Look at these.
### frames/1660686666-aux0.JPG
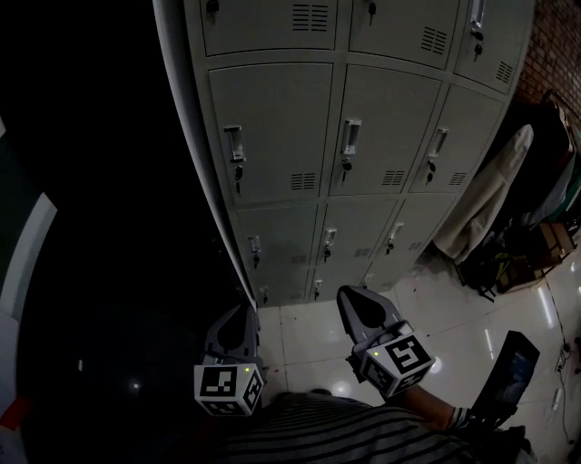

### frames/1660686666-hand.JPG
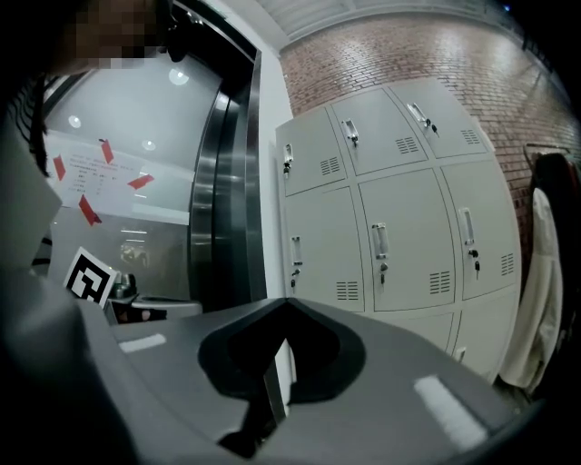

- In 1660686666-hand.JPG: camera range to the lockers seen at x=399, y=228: 0.341 m
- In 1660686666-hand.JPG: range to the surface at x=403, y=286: 0.317 m
